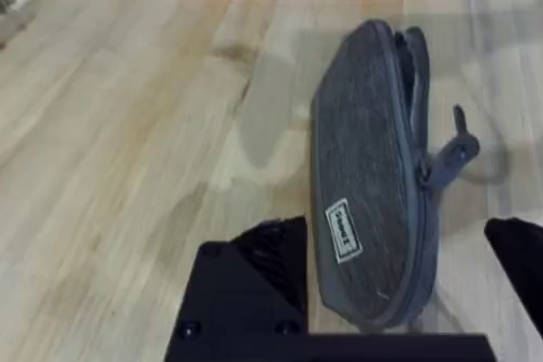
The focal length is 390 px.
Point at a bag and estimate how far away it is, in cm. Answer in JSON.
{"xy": [380, 183], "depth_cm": 22.3}
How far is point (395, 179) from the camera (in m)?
0.216
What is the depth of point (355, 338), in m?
0.095
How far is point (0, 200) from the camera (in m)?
0.260
